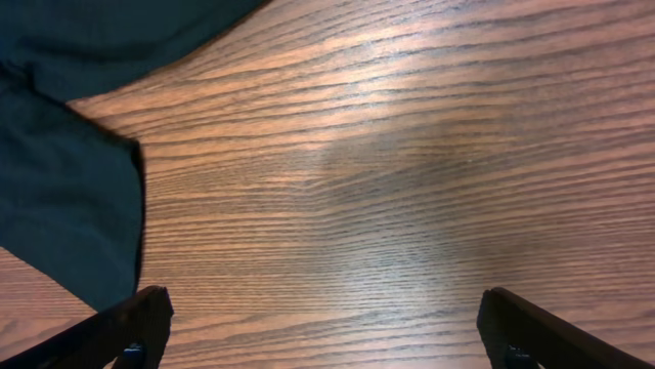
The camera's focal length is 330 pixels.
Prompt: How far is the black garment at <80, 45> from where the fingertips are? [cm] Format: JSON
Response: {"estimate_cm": 23}

